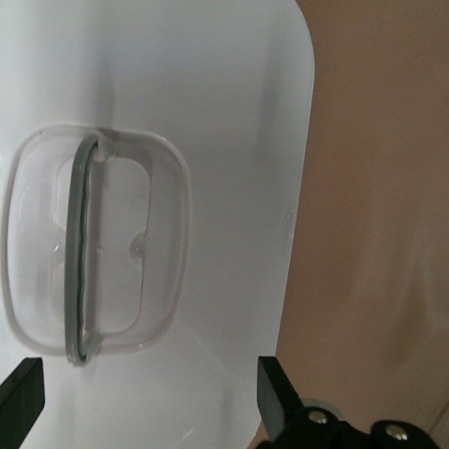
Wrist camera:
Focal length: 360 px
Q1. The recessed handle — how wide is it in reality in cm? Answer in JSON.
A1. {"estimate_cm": 12.7}

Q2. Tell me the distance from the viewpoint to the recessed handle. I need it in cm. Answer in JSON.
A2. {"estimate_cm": 24.9}

